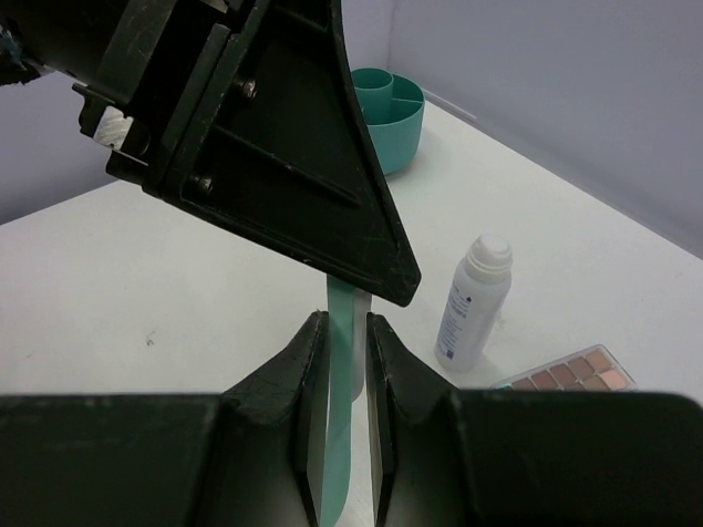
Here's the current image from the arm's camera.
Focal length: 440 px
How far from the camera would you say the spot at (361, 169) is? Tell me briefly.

Around 13.3 cm.

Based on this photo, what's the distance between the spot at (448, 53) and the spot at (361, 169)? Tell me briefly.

Best guess: 69.9 cm.

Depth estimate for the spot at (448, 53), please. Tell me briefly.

Looks like 73.1 cm.

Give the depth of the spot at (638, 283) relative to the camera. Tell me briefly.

Somewhere near 48.5 cm.

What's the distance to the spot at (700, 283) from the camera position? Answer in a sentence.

I'd estimate 48.6 cm.

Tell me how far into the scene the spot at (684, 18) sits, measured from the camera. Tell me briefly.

Maybe 45.3 cm.

